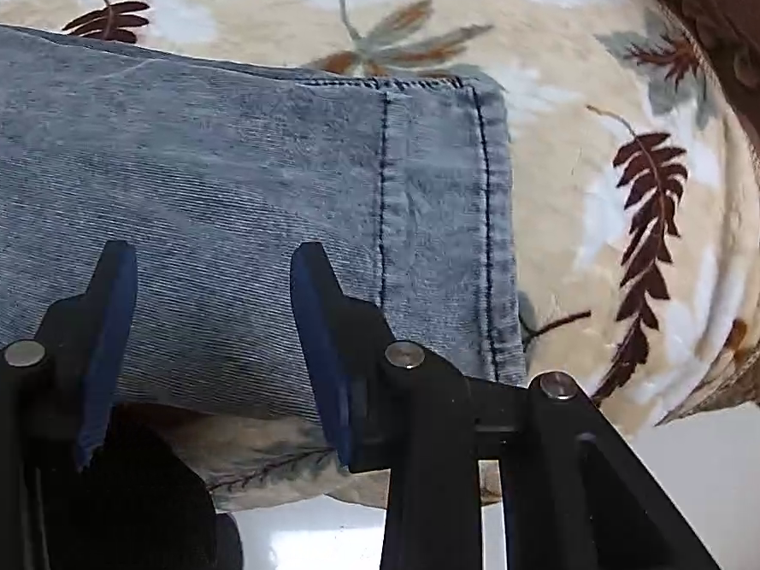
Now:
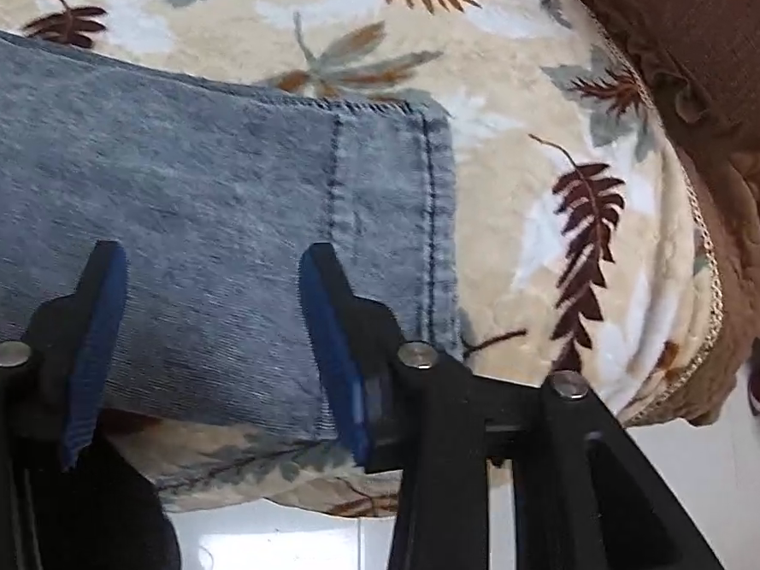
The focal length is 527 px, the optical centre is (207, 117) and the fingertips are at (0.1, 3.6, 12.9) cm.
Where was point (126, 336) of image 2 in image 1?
[167, 329]
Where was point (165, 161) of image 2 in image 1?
[209, 149]
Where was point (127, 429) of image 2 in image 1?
[177, 424]
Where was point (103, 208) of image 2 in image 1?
[146, 200]
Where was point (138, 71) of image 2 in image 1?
[180, 61]
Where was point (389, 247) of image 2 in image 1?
[444, 229]
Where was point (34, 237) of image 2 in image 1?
[77, 232]
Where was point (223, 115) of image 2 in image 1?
[268, 100]
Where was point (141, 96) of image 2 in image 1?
[183, 85]
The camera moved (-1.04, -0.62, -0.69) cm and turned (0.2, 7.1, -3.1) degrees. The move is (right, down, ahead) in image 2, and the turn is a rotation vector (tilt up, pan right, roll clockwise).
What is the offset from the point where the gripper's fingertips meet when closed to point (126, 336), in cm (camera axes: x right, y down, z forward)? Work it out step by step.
In image 1: (167, 329)
Lens distortion: too large to triangulate
Depth ≈ 20.2 cm
Right of the camera ≈ -3.4 cm
Down from the camera ≈ 9.0 cm
From the fingertips = (right, down, depth) - fingertips = (-3.4, 9.0, 20.2) - (0.1, 3.6, 12.9) = (-3.5, 5.4, 7.3) cm
Is that point where the fingertips would close? no
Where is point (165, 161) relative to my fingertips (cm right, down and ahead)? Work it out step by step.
In image 1: (209, 149)
Lens distortion: small
With the camera's turn undone = (209, 149) rotated by (-0.2, -7.1, 3.1) degrees = (142, 149)
Disparity in x = 142 - 165 = -23 px
Pixels from centre = 142 - 207 = -65 px
Depth = (focal length × move right - pixels from centre × move ahead) / disparity = (527 × (-1.04) - (-65) × (-0.69)) / (-23) = (-548.08 - 44.85) / (-23) = -592.93 / (-23) = 25.8 cm
Right of the camera = (x - centre x) × depth / focal length = (165 - 207) × 25.8 / 527 = -2.1 cm
Down from the camera = (y - centre y) × depth / focal length = (161 - 117) × 25.8 / 527 = 2.2 cm
From the fingertips = (right, down, depth) - fingertips = (-2.1, 2.2, 25.8) - (0.1, 3.6, 12.9) = (-2.2, -1.4, 12.9) cm
Is that point where the fingertips would close? no
